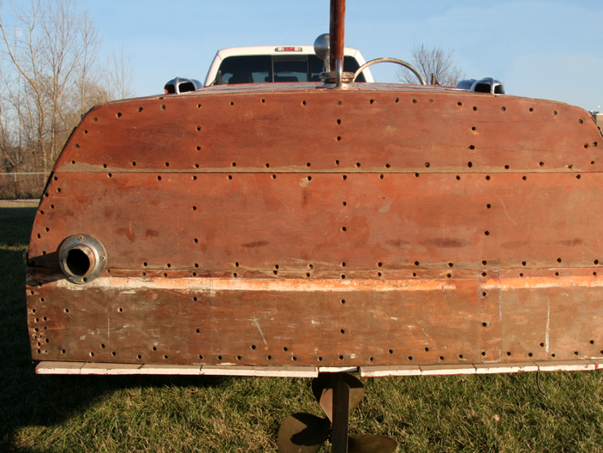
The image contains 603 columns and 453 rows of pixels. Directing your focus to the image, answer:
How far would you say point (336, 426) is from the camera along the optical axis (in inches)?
98.5

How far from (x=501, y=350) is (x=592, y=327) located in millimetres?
401

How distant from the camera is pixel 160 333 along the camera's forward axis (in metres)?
2.30

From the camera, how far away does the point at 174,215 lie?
7.48ft

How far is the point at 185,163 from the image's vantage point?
2276 millimetres

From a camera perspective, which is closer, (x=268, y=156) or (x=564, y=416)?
(x=268, y=156)

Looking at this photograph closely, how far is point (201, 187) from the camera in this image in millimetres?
2272

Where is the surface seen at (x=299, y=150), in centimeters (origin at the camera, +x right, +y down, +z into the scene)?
(-1, -32, 224)

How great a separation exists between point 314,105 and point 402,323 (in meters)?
1.00

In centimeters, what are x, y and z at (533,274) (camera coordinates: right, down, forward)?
(99, 20, 219)

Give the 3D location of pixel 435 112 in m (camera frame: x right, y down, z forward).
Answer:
(0.57, -0.48, 2.20)

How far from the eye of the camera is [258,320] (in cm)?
227

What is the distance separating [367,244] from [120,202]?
41.9 inches

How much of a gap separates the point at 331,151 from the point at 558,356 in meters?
1.32

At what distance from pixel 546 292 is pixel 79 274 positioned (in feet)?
6.48

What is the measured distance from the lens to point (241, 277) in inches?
89.4

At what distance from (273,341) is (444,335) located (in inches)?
28.9

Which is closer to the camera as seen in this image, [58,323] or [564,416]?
[58,323]

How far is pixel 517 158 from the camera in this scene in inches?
85.8

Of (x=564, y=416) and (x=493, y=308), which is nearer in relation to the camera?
(x=493, y=308)

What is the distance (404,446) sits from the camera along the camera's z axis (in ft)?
9.71
